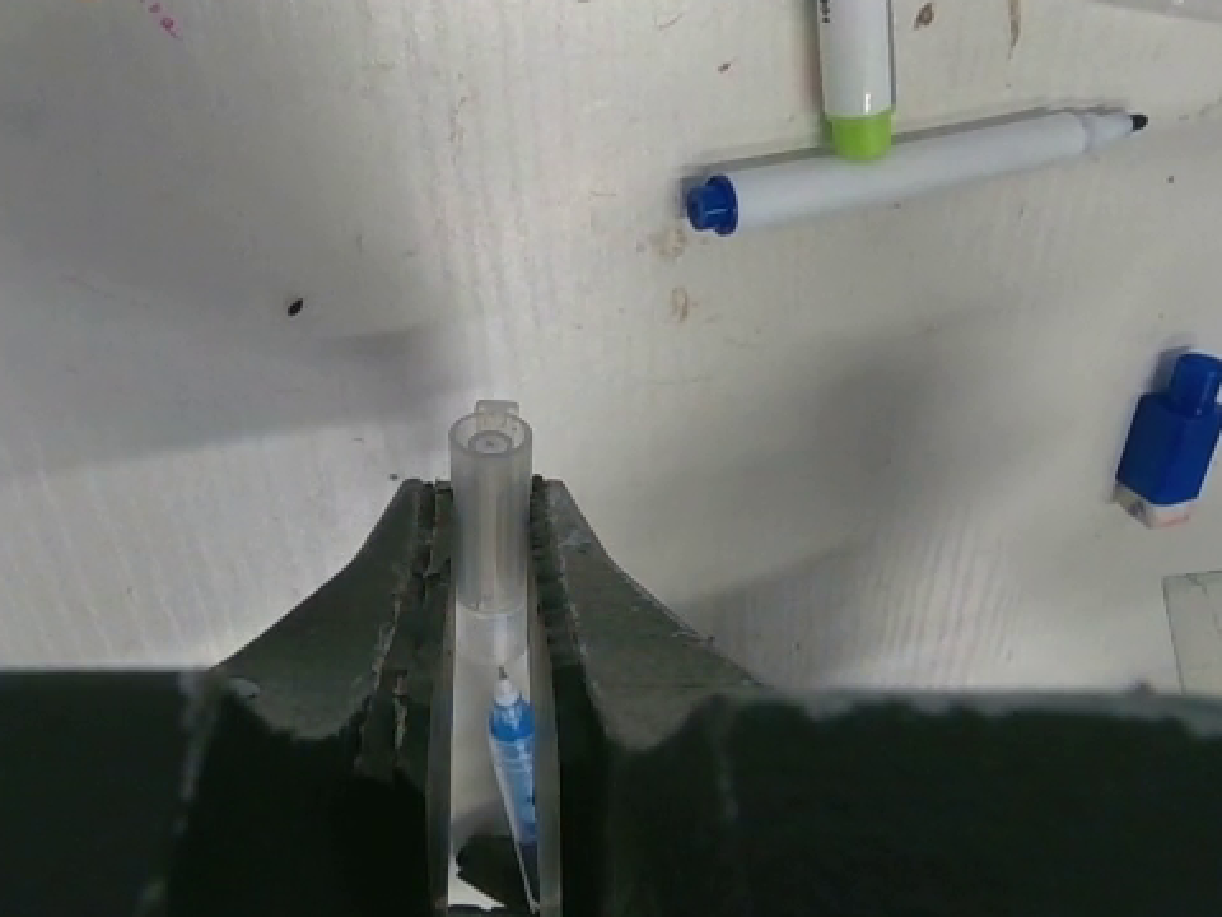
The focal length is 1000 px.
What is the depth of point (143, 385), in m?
0.15
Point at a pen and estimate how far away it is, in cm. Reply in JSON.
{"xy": [762, 192], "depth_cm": 15.7}
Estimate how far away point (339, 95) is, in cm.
14.1
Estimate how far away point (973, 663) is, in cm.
24.7
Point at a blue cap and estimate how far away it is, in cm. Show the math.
Position in the image: (1174, 431)
Endpoints: (1151, 503), (1200, 356)
Apparent span = √((1200 − 1151)² + (503 − 356)²) = 155 px
Real span ≈ 3.4 cm
Distance = focal length × real span / apparent span = 1000 × 3.4 / 155 = 21.9 cm
